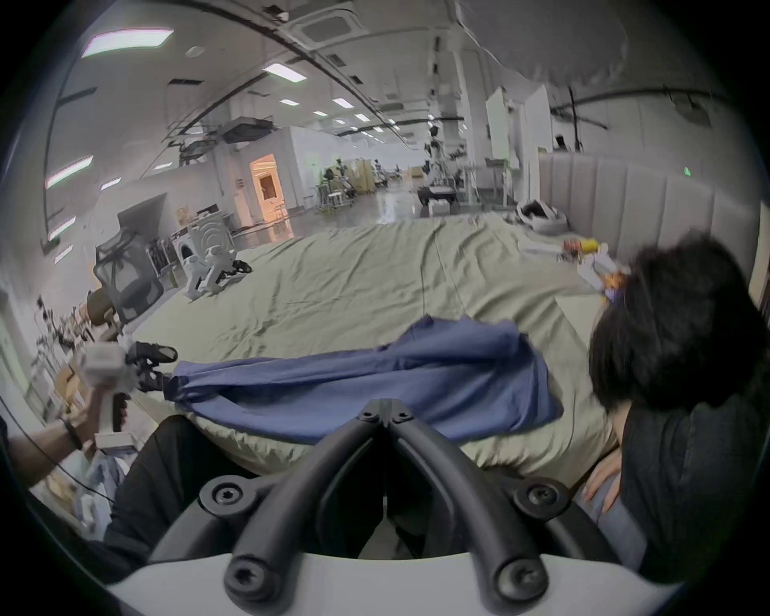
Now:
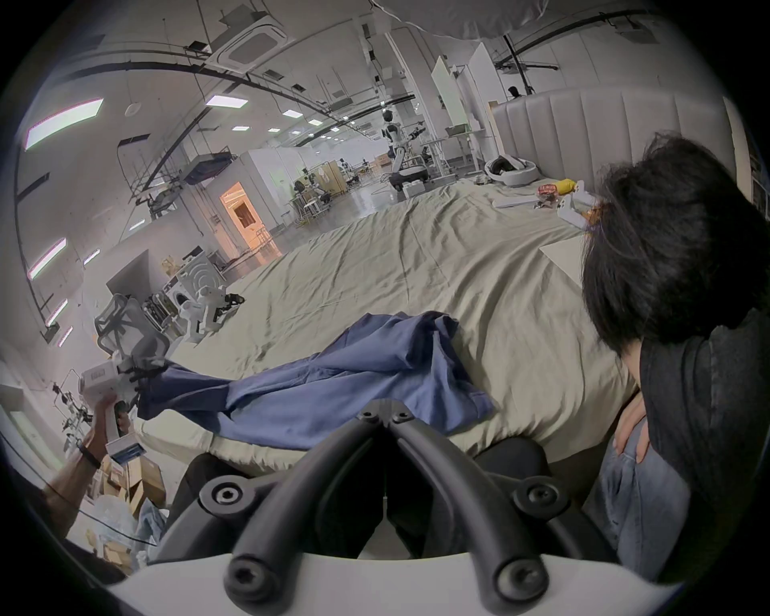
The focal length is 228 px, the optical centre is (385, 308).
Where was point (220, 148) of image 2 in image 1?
[264, 115]
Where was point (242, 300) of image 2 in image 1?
[249, 270]
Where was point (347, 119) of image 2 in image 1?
[392, 123]
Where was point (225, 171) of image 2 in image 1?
[262, 139]
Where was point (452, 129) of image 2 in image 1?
[491, 161]
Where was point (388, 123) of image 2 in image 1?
[432, 138]
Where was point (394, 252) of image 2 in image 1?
[415, 265]
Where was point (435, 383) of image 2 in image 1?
moved
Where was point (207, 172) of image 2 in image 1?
[245, 135]
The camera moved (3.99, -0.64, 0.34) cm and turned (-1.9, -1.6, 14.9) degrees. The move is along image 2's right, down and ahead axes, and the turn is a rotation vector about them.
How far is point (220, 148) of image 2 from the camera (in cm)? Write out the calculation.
In image 1: (264, 115)
Lens distortion: too large to triangulate
Depth ≈ 473.9 cm
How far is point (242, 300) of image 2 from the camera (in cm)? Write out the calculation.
In image 1: (249, 270)
Lens distortion: too large to triangulate
Depth ≈ 89.3 cm
